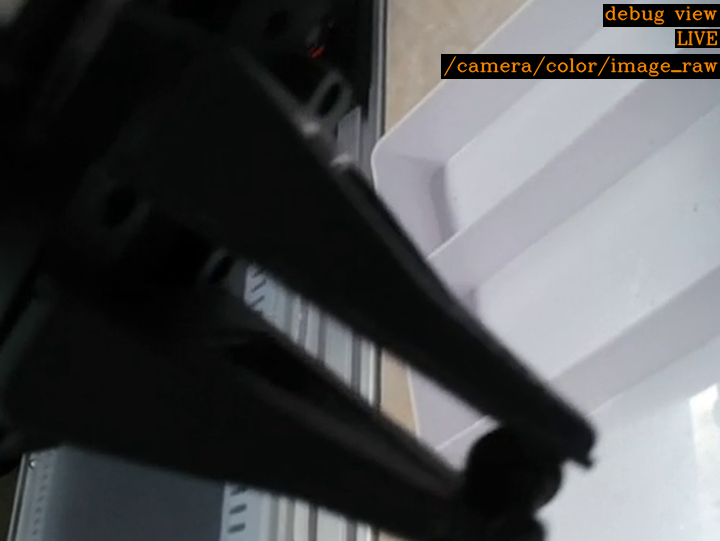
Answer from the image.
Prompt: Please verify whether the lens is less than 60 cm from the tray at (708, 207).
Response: yep

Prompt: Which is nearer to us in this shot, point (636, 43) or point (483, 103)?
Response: point (636, 43)

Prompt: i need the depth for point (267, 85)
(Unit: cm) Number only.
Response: 10.0

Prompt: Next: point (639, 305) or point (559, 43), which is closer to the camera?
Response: point (639, 305)

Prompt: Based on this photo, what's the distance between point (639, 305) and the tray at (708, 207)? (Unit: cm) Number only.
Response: 4.2

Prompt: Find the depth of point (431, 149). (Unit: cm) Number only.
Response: 37.5

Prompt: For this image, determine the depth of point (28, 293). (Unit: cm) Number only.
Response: 10.3

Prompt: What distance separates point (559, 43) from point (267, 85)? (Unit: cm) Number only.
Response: 26.4

